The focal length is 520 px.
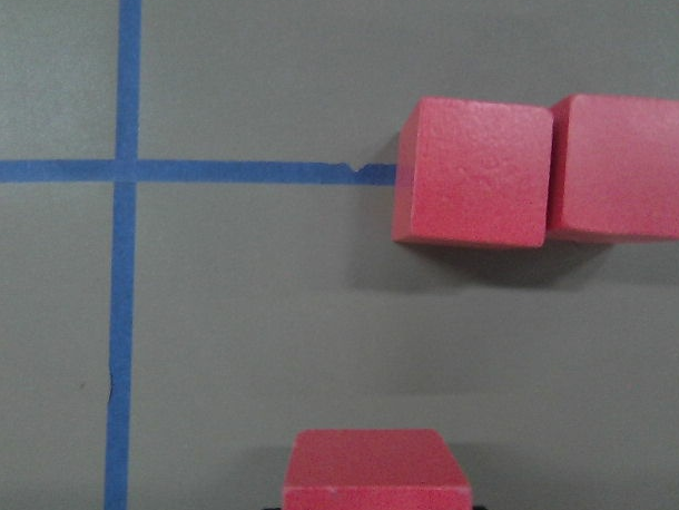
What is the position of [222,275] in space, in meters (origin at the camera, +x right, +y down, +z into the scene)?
(-0.053, 0.009, 0.235)

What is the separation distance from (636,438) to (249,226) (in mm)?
203

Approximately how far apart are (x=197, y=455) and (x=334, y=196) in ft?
0.43

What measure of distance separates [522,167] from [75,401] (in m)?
0.21

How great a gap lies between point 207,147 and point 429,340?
0.14 meters

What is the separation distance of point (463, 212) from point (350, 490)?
10.3 centimetres

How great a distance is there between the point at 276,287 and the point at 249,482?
8.8cm

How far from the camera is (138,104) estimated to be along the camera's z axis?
0.24 metres

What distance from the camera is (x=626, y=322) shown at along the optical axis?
0.24 metres

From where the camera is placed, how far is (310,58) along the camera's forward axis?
23.9 cm

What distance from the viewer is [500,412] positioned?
0.24m

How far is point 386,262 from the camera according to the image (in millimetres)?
238

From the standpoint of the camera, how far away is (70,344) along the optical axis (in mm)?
232

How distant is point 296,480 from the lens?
5.84 inches

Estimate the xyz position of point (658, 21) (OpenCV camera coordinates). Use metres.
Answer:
(0.152, -0.111, 0.244)

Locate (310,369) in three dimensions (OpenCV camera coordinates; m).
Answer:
(-0.013, 0.052, 0.235)

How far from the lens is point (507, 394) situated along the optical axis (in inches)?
9.34

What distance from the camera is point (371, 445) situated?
0.18 m
